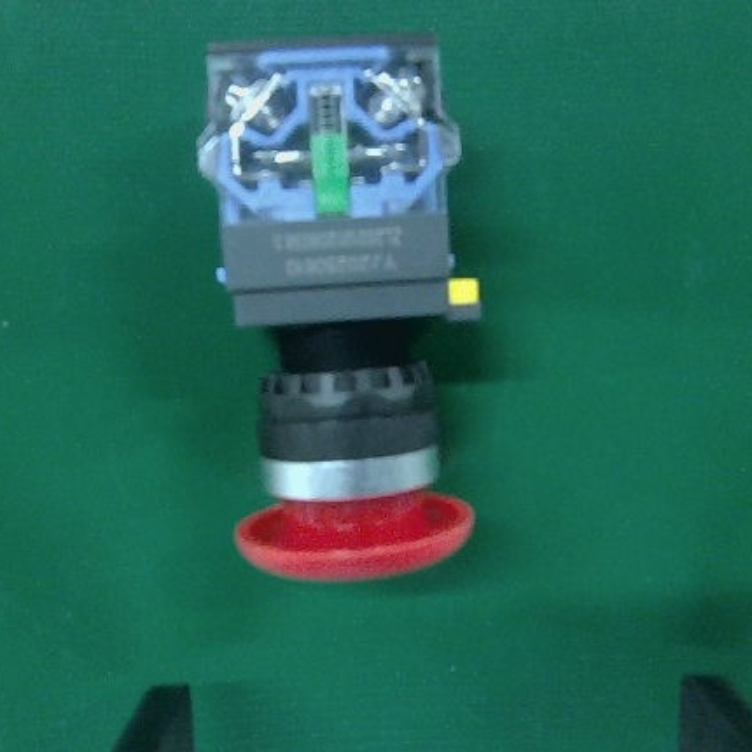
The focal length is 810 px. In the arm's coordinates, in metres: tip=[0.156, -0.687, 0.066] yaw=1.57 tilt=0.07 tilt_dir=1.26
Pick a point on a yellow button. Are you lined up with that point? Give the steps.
Yellow button: at (462, 287)
Spot straight below the gripper: (430, 698)
Offset right in the picture ≈ 0.005 m
Offset up in the picture ≈ 0.080 m
Picture right, in the arm's axes = (cos(yaw), sin(yaw)) = (cos(1.57), sin(1.57)) = (0.001, 1.000)
Picture up, in the arm's axes = (-sin(yaw), cos(yaw)) = (-1.000, 0.001)
Move = offset right · picture right + offset up · picture up = 0.005 · (0.001, 1.000) + 0.080 · (-1.000, 0.001) = (-0.080, 0.005) m
Target = tip + move = (0.156, -0.687) + (-0.080, 0.005) = (0.076, -0.682) m
Distance to move = √((-0.080)² + 0.005²) = 0.080 m
Lined up (within 0.02 m)? 0.080 ≥ 0.02, so no
